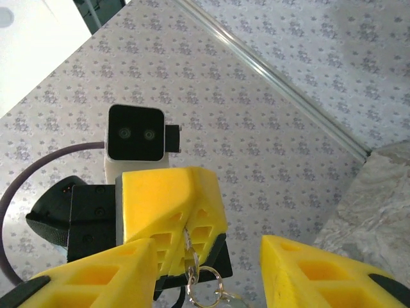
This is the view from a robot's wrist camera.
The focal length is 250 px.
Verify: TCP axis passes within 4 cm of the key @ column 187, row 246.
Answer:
yep
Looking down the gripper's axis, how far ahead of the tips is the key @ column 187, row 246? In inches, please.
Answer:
0.7 in
